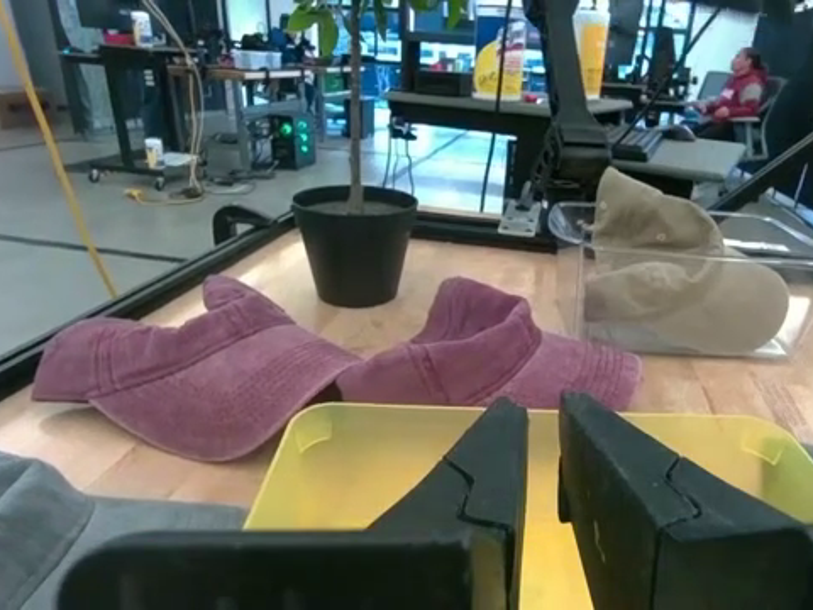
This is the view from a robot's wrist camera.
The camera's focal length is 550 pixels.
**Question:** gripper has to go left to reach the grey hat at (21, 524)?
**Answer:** Yes

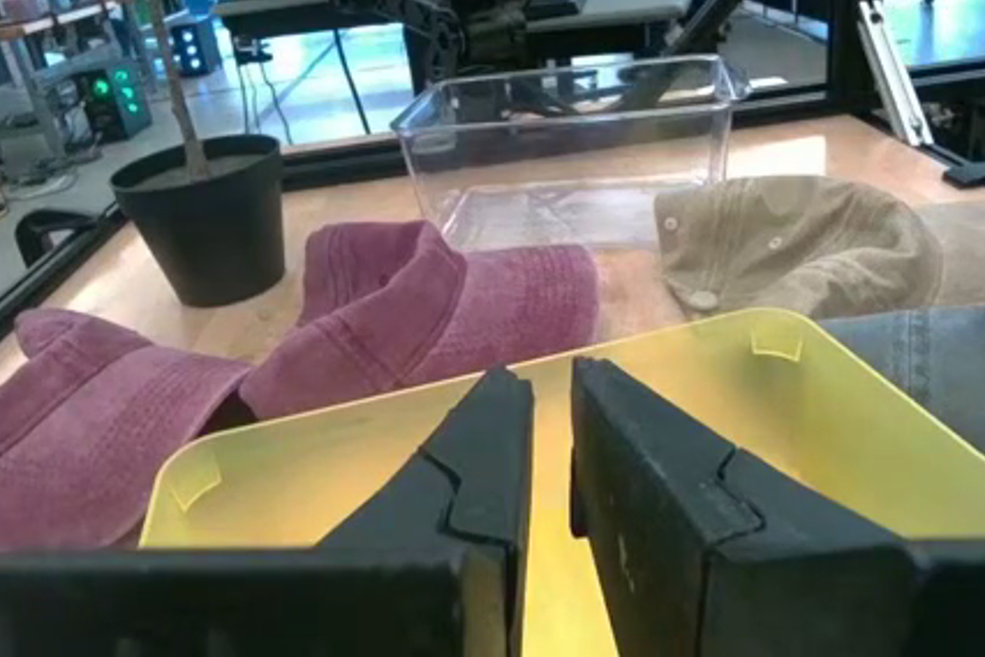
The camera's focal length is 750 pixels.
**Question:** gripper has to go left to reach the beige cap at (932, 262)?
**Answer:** No

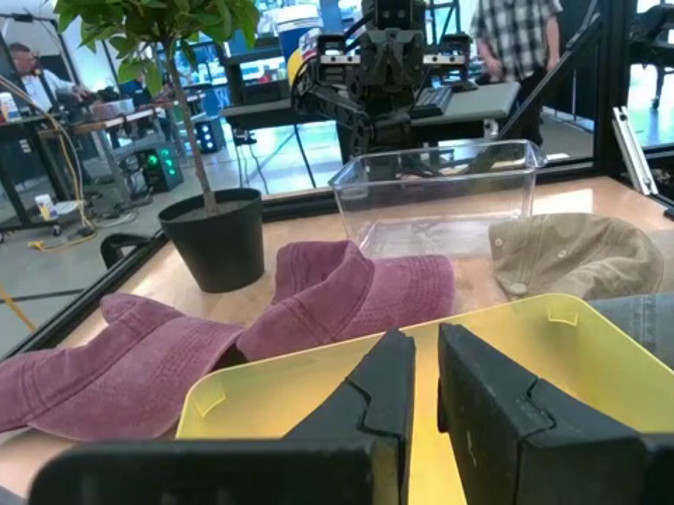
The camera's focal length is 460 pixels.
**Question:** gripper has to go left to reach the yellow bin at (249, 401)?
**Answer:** Yes

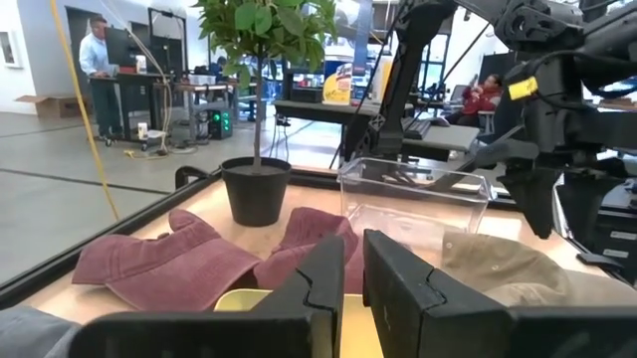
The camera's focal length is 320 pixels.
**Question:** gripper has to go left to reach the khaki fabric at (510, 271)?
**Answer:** No

